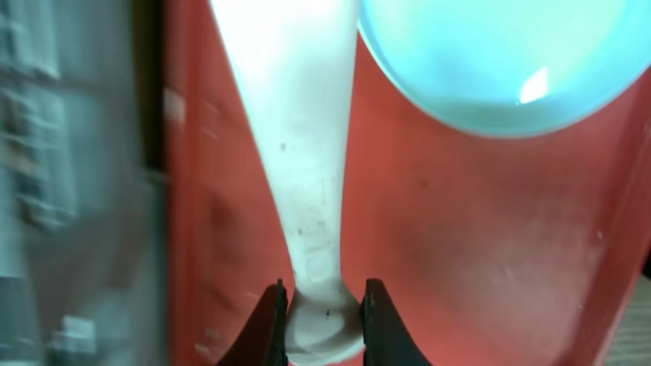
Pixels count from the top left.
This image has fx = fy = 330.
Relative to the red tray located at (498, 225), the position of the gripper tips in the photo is lower.
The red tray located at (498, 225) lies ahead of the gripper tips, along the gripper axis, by 11.1 cm.
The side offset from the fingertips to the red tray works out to 11.3 cm to the right.
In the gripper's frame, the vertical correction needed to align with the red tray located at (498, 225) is 4.7 cm down.
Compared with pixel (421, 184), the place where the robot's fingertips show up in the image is lower.
